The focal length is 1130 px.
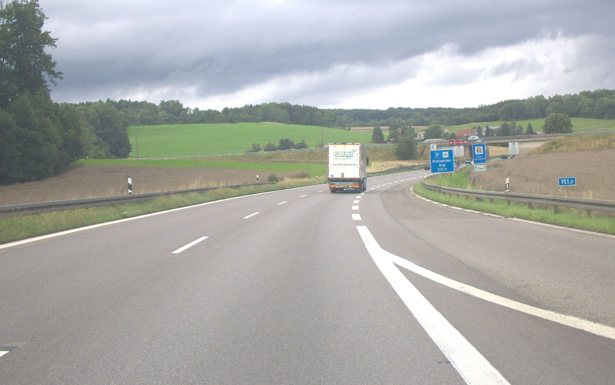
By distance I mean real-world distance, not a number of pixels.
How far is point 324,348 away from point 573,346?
88.6 inches

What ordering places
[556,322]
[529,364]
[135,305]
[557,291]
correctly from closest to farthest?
[529,364]
[556,322]
[135,305]
[557,291]

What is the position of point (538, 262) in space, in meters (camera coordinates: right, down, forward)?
(4.03, 1.20, 19.76)

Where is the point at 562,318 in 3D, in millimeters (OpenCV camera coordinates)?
(2766, 1351, 12298)

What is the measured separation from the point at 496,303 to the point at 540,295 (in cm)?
101

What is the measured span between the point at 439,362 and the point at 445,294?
5.50 metres

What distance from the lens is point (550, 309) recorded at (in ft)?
43.1

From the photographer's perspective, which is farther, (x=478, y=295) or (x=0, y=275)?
(x=0, y=275)

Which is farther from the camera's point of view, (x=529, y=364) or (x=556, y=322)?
(x=556, y=322)

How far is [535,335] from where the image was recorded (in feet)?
35.7

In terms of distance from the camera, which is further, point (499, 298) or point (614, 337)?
point (499, 298)

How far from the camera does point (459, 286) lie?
15669mm

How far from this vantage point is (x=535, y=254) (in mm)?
21562

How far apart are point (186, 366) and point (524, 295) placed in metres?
6.70

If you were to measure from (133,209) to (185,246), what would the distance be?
16.9m

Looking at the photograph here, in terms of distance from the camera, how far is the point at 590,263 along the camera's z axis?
765 inches

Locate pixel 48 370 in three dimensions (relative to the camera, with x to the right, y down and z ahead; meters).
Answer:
(-2.01, 1.37, 8.77)

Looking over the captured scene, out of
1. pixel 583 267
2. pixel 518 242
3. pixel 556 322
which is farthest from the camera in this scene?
pixel 518 242

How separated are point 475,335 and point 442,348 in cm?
89

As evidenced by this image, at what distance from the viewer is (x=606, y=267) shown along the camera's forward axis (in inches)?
731

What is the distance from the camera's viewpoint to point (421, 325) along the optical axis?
38.4 ft

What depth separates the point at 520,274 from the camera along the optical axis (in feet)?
57.3

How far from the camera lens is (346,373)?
8816 mm
